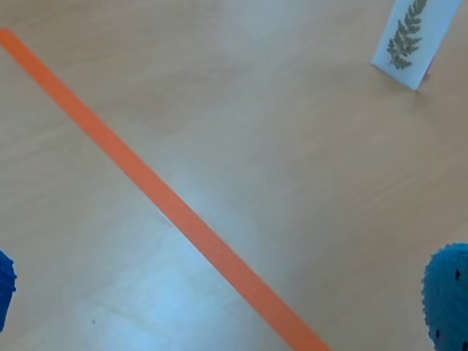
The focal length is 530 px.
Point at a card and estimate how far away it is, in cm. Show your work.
Position in the image: (421, 19)
Opposite edges: (393, 4), (447, 31)
Size in pixels = sqrt((447 - 393)^2 + (31 - 4)^2) = 60 px
Actual size ≈ 5.5 cm
Depth = focal length * actual size / size in pixels = 530 * 5.5 / 60 = 48.6 cm
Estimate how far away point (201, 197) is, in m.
0.409
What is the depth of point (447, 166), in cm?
44.1
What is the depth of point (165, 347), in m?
0.331
